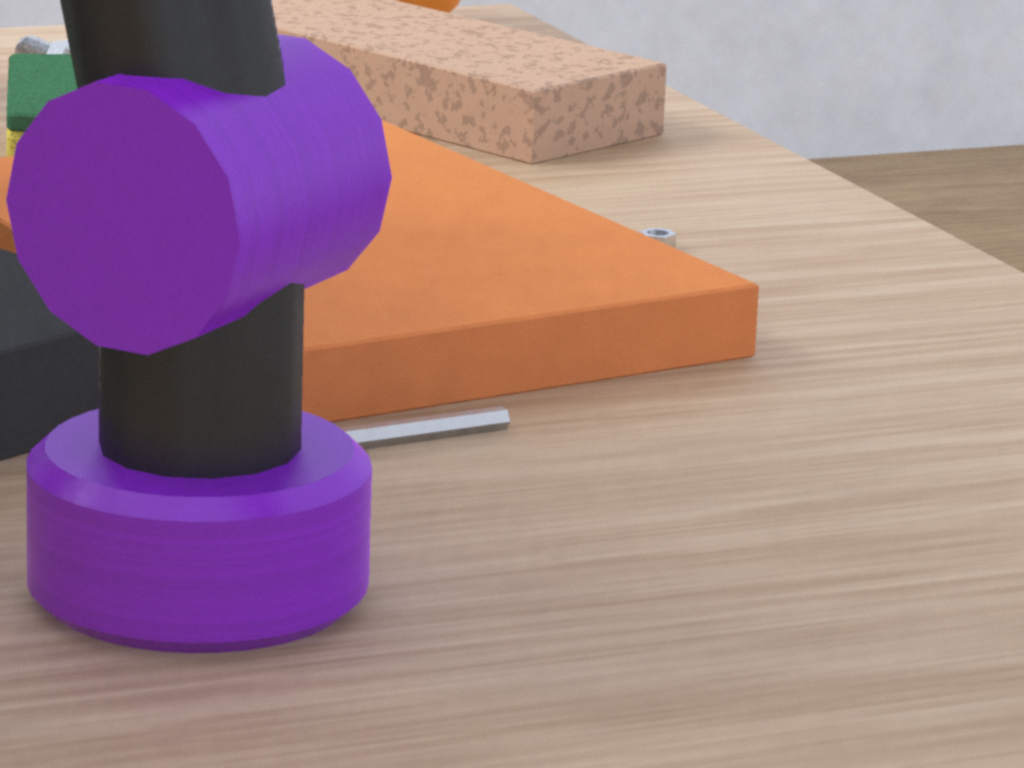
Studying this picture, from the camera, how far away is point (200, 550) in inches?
28.84

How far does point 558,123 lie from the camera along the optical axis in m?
1.158

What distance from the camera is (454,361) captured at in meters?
0.907

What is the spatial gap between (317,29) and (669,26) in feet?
11.252

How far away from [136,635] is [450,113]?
0.462 metres

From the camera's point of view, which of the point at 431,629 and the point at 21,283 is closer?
the point at 431,629

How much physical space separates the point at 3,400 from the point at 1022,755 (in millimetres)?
276

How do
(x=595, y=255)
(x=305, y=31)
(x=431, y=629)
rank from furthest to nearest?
1. (x=305, y=31)
2. (x=595, y=255)
3. (x=431, y=629)

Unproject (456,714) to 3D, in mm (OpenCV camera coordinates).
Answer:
(-11, 67, 718)

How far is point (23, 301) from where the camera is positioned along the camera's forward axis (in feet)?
2.910

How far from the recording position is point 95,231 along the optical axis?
28.54 inches

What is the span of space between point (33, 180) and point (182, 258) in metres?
0.038

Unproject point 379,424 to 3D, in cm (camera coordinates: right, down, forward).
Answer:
(-3.3, 1.0, 87.6)

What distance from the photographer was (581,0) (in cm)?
456.3

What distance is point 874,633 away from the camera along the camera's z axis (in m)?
0.769

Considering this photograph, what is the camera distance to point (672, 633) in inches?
30.10

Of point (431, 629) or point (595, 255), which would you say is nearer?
point (431, 629)
